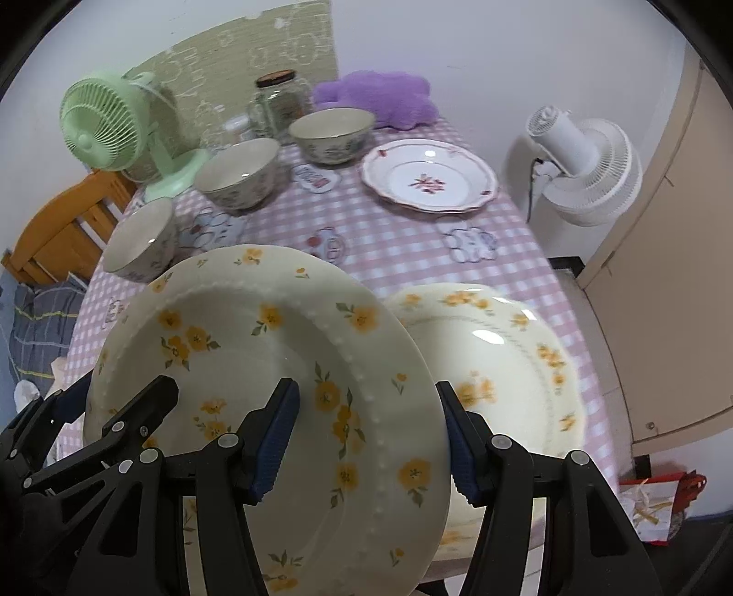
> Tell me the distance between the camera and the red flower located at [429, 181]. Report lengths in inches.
13.4 inches.
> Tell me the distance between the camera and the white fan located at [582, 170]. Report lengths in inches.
15.7 inches.
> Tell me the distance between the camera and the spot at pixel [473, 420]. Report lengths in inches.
3.4 inches.
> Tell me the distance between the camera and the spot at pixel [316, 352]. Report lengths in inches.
4.5 inches.
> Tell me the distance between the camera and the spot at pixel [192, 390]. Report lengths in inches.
5.2 inches.
